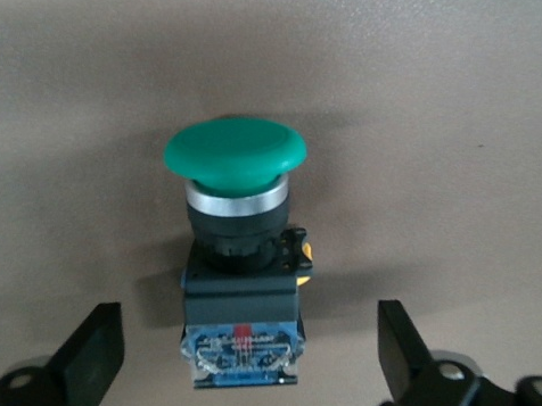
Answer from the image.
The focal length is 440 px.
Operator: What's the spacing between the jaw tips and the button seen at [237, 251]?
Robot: 2 in
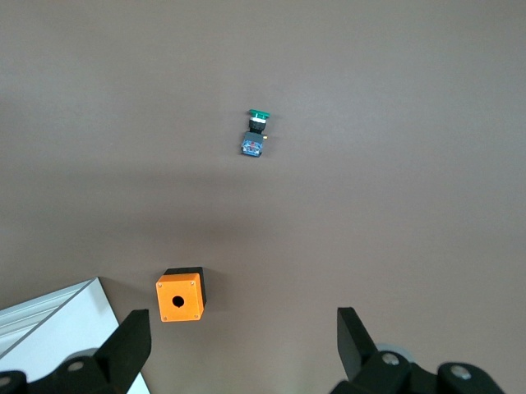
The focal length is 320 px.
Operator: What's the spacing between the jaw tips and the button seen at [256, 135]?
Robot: 17 in
